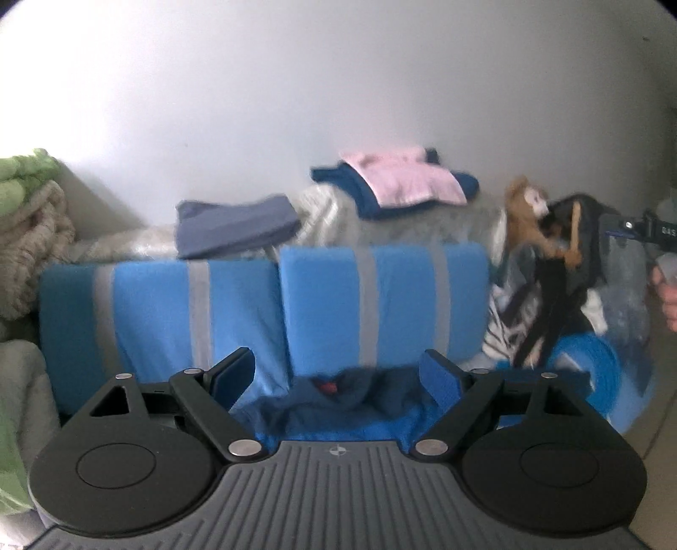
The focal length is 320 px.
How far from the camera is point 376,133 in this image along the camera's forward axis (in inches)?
34.80

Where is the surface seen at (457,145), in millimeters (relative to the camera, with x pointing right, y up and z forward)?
(397, 461, 941)

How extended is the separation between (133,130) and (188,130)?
0.19m

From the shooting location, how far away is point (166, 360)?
573 millimetres

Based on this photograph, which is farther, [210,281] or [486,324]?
[486,324]

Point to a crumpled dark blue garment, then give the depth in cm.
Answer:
(339, 402), 65.3 cm

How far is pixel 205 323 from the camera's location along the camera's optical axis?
0.61m

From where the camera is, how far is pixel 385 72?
0.81m

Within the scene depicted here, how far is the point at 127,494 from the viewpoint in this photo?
3.9 centimetres

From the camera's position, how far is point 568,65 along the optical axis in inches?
34.18

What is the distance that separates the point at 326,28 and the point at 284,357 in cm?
92.8

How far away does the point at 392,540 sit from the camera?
0.04 metres

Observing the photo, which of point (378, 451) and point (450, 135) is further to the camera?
point (450, 135)

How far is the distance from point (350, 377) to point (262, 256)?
34.7cm

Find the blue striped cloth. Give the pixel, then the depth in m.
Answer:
[275, 304], 0.683 m

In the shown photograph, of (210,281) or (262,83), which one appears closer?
(210,281)

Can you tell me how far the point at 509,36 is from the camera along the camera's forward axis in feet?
2.60

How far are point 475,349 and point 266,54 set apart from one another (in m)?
1.04

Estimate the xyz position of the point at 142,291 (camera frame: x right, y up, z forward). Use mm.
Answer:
(-402, -18, 558)

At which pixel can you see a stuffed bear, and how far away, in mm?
(527, 212), 964 mm
